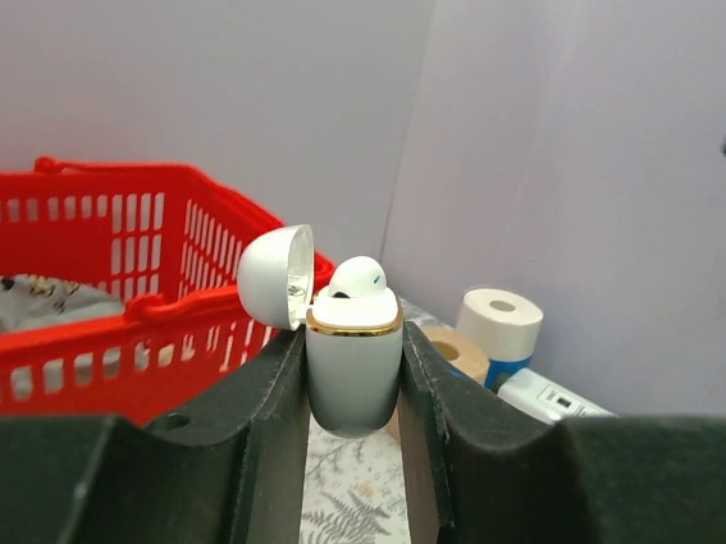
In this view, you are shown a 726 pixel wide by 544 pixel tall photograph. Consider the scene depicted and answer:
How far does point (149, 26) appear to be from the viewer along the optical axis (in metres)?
0.539

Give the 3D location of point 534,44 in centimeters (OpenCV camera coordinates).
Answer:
(24.4, -32.4, 70.9)

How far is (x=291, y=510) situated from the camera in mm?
104

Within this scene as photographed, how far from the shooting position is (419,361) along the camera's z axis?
0.353 feet

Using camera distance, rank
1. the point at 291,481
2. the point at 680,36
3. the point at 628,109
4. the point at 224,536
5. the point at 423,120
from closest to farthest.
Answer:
the point at 224,536, the point at 291,481, the point at 680,36, the point at 628,109, the point at 423,120

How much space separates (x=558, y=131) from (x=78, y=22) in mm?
605

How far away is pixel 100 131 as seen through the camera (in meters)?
0.550

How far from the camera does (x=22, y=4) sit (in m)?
0.459

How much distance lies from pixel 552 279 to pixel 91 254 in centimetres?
61.9

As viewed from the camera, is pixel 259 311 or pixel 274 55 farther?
pixel 274 55

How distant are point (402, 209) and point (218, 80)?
42.6cm

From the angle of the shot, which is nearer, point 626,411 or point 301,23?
point 301,23

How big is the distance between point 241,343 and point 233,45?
1.381ft

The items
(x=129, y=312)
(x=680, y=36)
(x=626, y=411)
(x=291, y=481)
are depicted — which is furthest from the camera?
(x=626, y=411)

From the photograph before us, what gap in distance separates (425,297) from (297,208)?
0.980 feet

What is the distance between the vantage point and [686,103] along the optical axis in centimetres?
59.6

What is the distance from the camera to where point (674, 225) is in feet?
2.067

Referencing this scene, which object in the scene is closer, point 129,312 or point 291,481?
point 291,481

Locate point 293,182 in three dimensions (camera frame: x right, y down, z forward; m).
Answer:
(-0.106, -0.137, 0.769)

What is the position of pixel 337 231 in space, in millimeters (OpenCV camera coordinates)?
(-45, -72, 882)

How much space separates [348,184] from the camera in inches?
33.62

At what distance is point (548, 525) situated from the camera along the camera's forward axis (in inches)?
1.50

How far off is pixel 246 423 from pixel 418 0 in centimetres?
84.2
